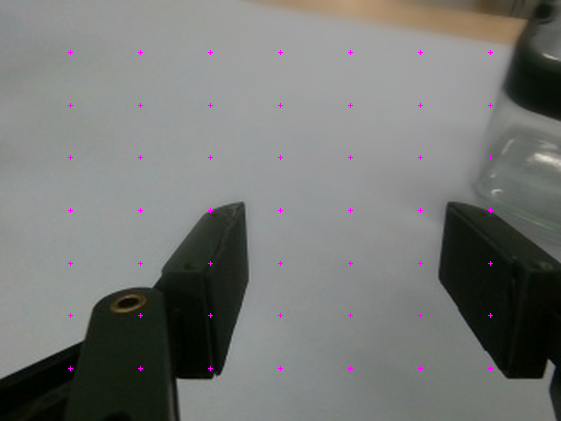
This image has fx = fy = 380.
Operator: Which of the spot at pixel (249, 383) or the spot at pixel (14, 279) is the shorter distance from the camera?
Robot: spot at pixel (249, 383)
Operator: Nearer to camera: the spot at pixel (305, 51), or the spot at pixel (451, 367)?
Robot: spot at pixel (451, 367)
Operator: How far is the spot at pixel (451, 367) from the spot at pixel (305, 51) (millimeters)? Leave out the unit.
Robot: 261
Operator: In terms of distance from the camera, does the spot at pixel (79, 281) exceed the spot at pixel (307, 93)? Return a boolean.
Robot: False
